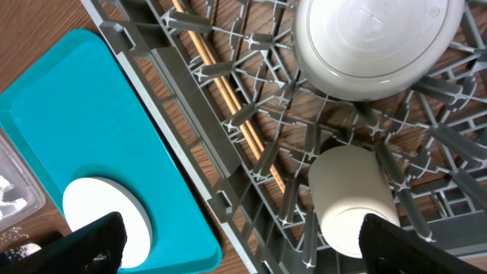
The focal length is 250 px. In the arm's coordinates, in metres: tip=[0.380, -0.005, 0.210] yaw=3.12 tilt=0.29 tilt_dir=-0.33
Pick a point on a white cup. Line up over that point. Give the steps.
White cup: at (348, 186)
Where the gripper would land: (292, 107)
Offset right in the image ≈ 0.055 m
Offset up in the image ≈ -0.036 m
Image right, in the arm's axes = (cos(yaw), sin(yaw)) = (cos(3.12), sin(3.12)) = (-1.000, 0.022)
Image up, in the arm's axes = (-sin(yaw), cos(yaw)) = (-0.022, -1.000)
Move = offset right × image right + offset up × image up = 0.055 × (-1.000, 0.022) + (-0.036) × (-0.022, -1.000) = (-0.054, 0.037) m
New position = tip + move = (0.380, -0.005) + (-0.054, 0.037) = (0.326, 0.032) m
Length of the move = √((-0.054)² + 0.037²) = 0.065 m
Lined up to begin with (within 0.02 m)? 0.065 ≥ 0.02, so no
